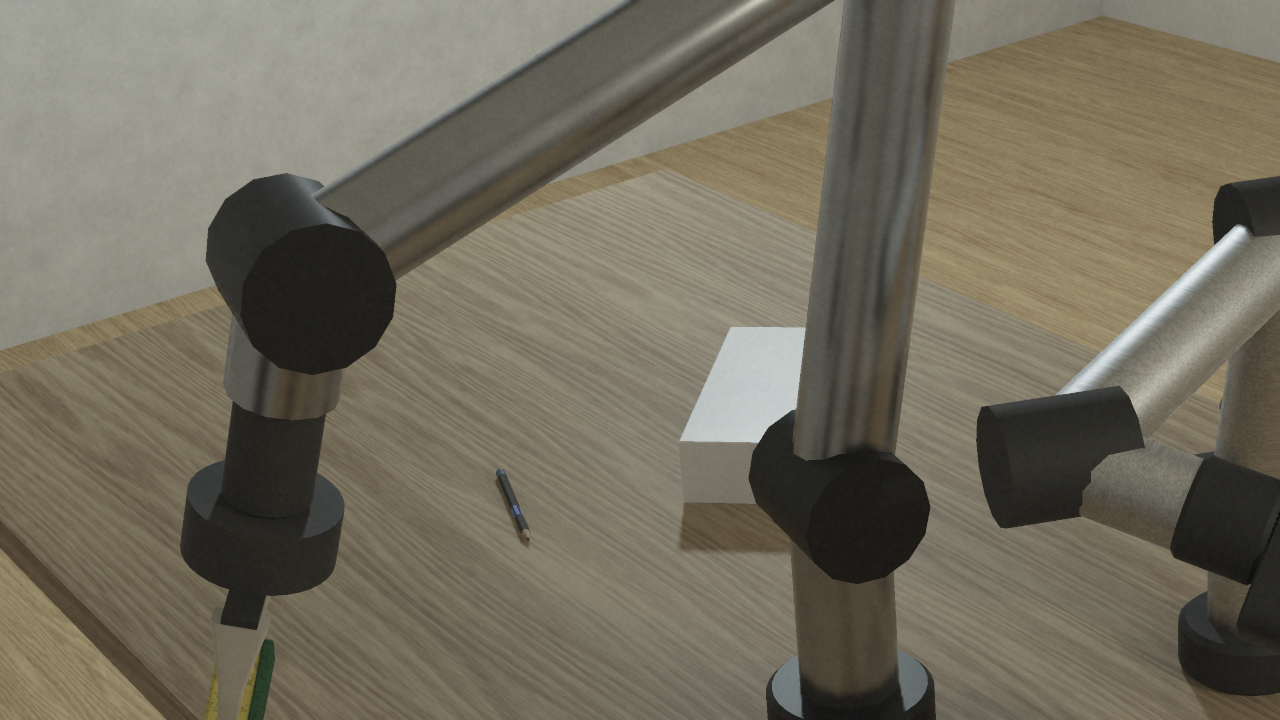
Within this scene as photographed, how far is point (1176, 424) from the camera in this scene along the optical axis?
1.898 metres

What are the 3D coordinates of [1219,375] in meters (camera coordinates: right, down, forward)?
(0.954, 0.026, 4.068)

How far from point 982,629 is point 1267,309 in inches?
14.86

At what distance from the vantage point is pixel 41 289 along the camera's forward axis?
15.212ft

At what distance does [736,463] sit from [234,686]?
0.597 m

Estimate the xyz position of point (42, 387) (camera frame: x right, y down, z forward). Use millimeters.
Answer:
(-521, 24, 2156)

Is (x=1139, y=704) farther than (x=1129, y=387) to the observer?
Yes

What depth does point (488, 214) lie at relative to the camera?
1278mm

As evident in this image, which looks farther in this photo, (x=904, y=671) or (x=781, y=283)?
(x=781, y=283)

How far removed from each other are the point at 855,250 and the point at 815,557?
183mm

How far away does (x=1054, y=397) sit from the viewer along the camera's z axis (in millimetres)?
1286

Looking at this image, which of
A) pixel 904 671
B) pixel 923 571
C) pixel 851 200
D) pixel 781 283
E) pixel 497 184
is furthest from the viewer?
pixel 781 283

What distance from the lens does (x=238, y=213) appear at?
1261 millimetres

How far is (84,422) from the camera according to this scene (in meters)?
2.080

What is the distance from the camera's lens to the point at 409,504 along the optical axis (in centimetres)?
188.8

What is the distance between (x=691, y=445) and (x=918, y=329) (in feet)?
1.157

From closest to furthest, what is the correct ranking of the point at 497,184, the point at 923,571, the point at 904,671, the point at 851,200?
the point at 497,184, the point at 851,200, the point at 904,671, the point at 923,571

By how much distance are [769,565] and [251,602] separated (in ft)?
1.774

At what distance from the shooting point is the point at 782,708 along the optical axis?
151.5cm

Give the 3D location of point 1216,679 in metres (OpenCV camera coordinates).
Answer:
(0.361, 0.200, 1.545)

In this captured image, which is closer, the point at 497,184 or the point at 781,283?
the point at 497,184

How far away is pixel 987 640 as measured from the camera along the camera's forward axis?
163.3 cm

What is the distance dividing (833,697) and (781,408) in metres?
0.398
